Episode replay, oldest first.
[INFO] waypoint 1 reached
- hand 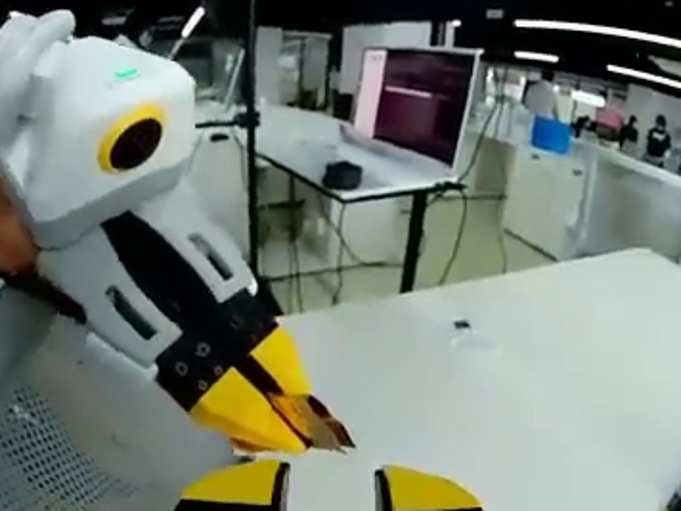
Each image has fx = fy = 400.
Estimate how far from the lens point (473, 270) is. roughly 238.0 centimetres
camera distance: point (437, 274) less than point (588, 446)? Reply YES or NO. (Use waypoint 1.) NO
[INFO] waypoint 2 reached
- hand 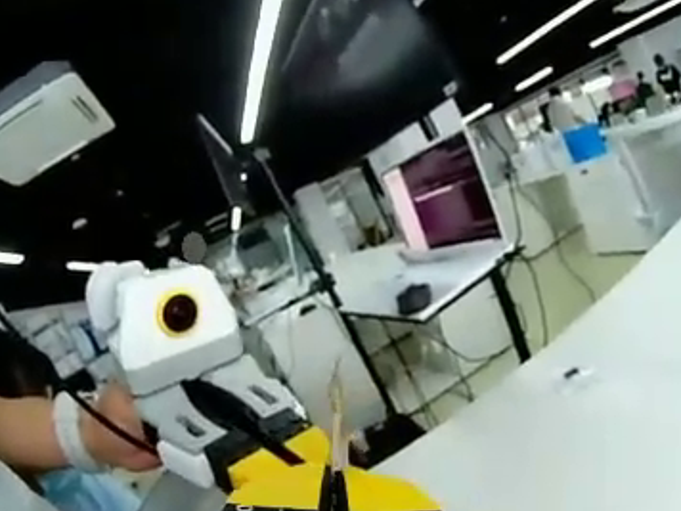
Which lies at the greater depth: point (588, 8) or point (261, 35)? point (588, 8)
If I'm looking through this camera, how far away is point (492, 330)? roughly 208.4 centimetres
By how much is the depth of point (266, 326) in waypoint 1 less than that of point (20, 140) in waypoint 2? 163.1 centimetres
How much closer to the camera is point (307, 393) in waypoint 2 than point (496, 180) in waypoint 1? 191.1 centimetres
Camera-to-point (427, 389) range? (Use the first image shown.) roughly 39.7 centimetres
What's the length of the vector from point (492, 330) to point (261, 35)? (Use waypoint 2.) roughly 233.9 centimetres
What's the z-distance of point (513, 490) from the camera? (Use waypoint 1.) roughly 27.9 centimetres
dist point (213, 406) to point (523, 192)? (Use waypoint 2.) roughly 378.0 centimetres
